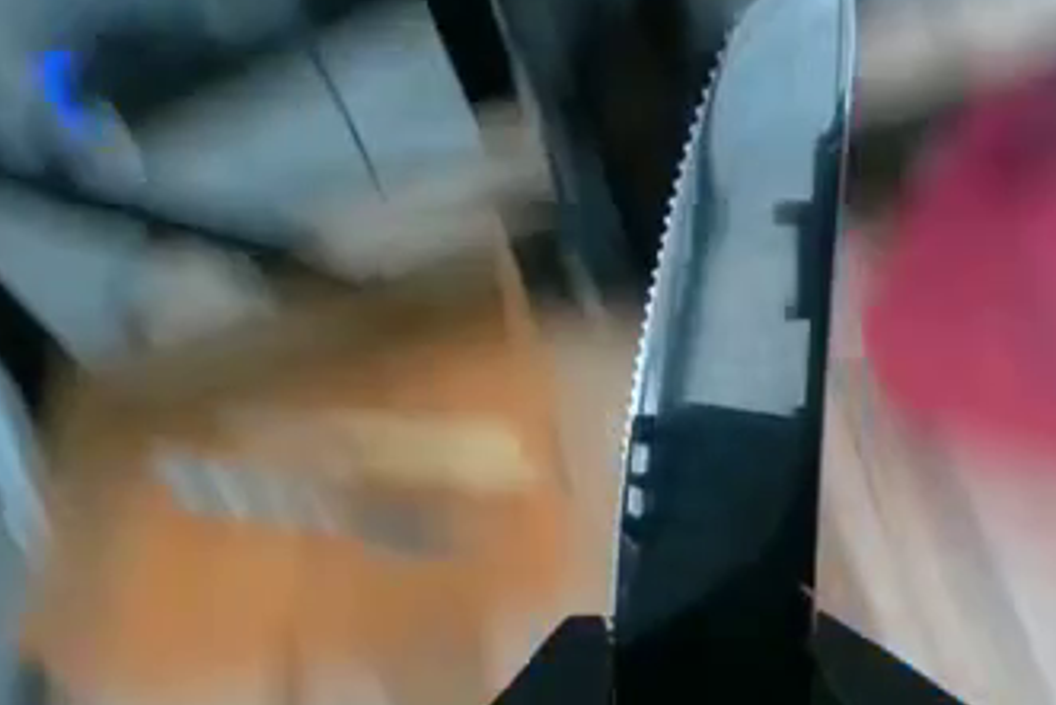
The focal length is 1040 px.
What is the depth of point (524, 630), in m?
0.472
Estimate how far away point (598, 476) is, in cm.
51.1
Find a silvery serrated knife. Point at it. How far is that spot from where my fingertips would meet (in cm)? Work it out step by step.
Where the fingertips would meet: at (706, 651), depth ~ 10.9 cm
Silvery serrated knife: at (716, 556), depth ~ 9.7 cm
Forward = object depth - fingertip depth = 9.7 - 10.9 = -1.2 cm
Right of the fingertips ~ 0.0 cm
Down from the fingertips ~ -1.1 cm
Total distance = sqrt(forward**2 + right**2 + down**2) = sqrt((-1.2)**2 + 0.0**2 + (-1.1)**2) = 1.6 cm
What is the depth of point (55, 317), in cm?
56.9
